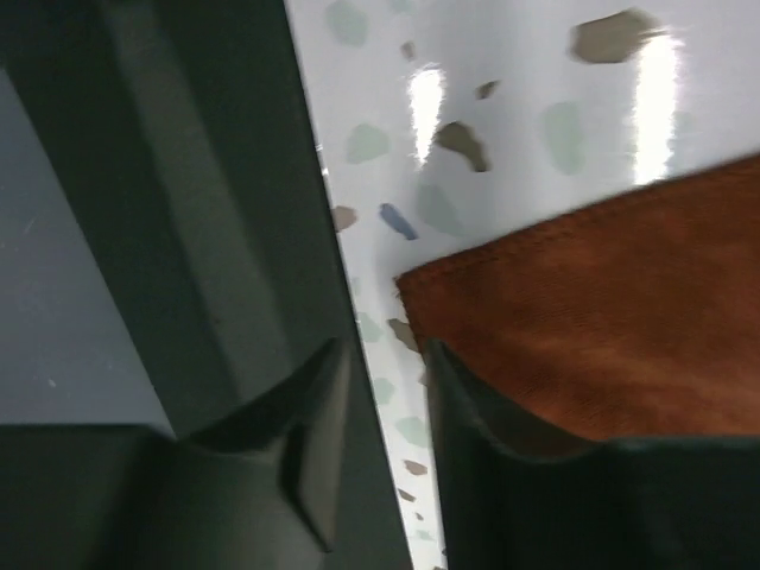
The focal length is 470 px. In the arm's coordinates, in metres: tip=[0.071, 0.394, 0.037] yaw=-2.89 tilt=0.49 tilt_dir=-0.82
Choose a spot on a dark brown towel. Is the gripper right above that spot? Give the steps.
Dark brown towel: pixel (610, 315)
Where the gripper would land: (405, 305)
Gap right in the image ~ 0.071 m
Gap up in the image ~ 0.007 m (as if seen from straight overhead; perspective puts the point's pixel below the landing spot)
Image right, in the arm's axes = (cos(yaw), sin(yaw)) = (cos(-2.89), sin(-2.89)) = (-0.969, -0.249)
Image up, in the arm's axes = (-sin(yaw), cos(yaw)) = (0.249, -0.969)
Move = gap right * image right + gap up * image up = 0.071 * (-0.969, -0.249) + 0.007 * (0.249, -0.969) = (-0.067, -0.024) m
Target = tip + move = (0.071, 0.394) + (-0.067, -0.024) = (0.004, 0.370) m
Length of the move = sqrt((-0.067)**2 + (-0.024)**2) = 0.071 m
Lined up (within 0.02 m)? 0.071 >= 0.02, so no
